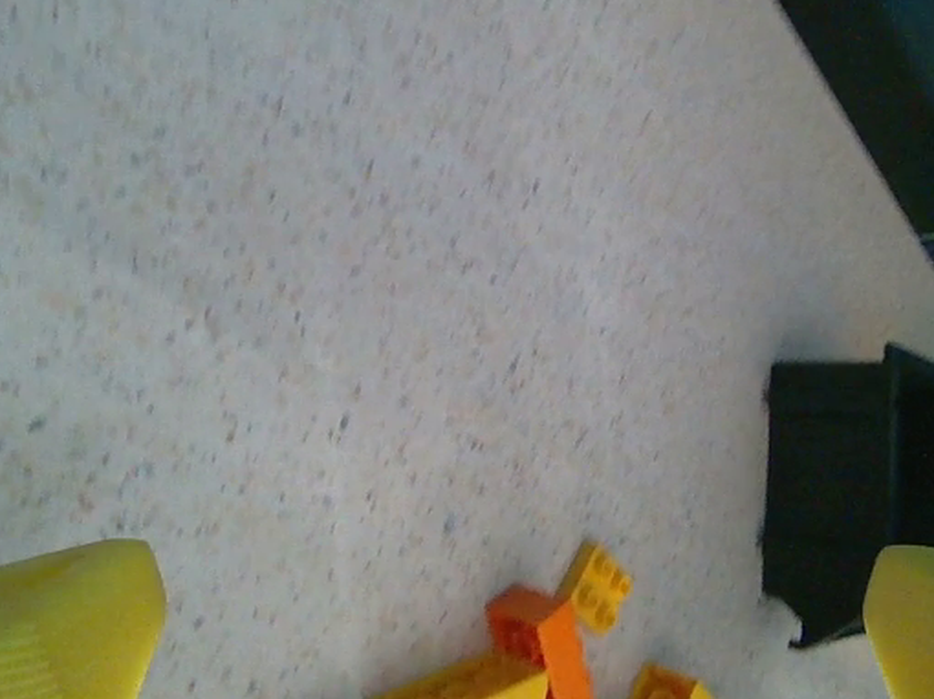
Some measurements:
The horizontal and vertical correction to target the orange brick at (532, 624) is 0.008m to the right and 0.157m down.
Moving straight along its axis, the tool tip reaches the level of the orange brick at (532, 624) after 0.123m.
